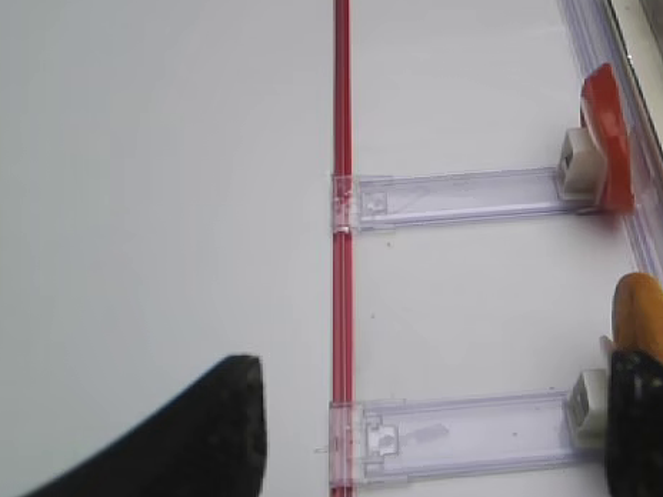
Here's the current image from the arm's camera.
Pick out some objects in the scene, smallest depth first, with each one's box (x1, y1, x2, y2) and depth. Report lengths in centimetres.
1. clear plastic rail: [330, 391, 603, 486], 33.2 cm
2. red plastic piece: [582, 63, 634, 213], 37.3 cm
3. white plastic block: [557, 127, 607, 199], 38.3 cm
4. clear plastic rail: [334, 167, 597, 231], 41.1 cm

